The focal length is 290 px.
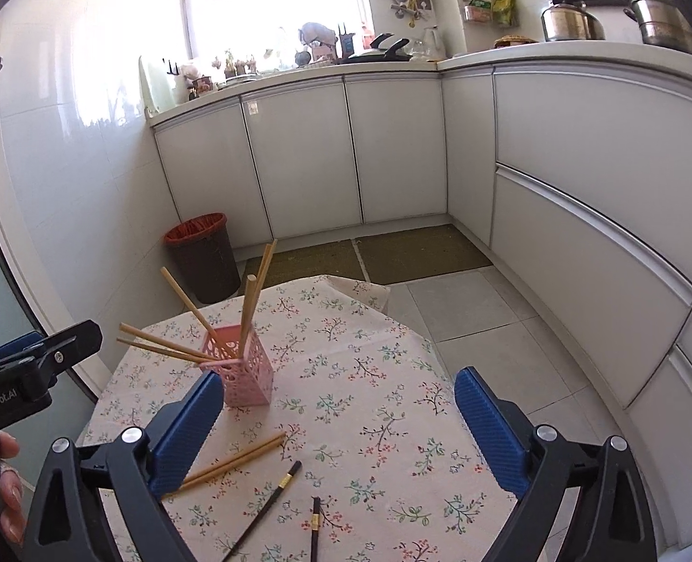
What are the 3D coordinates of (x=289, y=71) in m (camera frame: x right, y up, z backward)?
(-0.304, 1.175, -1.320)

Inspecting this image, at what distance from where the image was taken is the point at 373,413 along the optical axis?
1.152 ft

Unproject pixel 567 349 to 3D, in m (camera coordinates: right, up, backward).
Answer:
(0.629, -0.187, -0.645)

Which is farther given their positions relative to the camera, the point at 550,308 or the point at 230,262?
the point at 230,262

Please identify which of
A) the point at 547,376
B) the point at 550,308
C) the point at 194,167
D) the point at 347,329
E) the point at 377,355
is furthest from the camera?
the point at 194,167

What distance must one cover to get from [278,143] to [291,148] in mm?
55

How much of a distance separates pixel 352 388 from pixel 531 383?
51.5 centimetres

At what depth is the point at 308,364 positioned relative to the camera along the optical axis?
43.7cm

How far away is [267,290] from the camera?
1.950 feet

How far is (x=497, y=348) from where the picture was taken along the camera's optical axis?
0.715m

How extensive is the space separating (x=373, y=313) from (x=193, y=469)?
385mm

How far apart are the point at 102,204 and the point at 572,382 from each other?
139.9cm

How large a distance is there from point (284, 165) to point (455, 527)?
119.9 cm

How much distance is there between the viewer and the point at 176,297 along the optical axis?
103.8cm

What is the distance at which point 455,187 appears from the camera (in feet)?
3.800

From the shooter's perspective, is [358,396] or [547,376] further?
[547,376]

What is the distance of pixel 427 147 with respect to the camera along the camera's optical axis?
111.9 centimetres

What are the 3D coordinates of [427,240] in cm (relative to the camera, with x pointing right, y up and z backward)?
(35.7, 17.9, -126.1)

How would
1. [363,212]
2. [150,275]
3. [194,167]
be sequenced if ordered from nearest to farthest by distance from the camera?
[150,275], [194,167], [363,212]

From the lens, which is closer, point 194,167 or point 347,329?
point 347,329

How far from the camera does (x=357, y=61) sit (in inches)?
40.53

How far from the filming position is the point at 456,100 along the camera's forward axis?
0.907 meters

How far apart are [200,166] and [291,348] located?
958 millimetres
